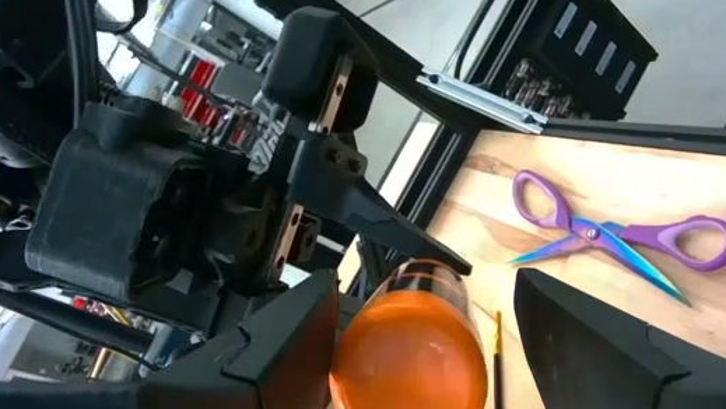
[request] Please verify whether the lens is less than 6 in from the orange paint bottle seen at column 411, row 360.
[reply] Yes.
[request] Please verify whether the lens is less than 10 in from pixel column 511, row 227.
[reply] No.
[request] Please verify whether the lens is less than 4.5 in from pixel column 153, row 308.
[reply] No.
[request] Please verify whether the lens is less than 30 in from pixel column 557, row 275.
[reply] Yes.
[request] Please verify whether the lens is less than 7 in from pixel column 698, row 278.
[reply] No.
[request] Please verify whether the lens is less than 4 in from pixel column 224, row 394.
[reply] Yes.
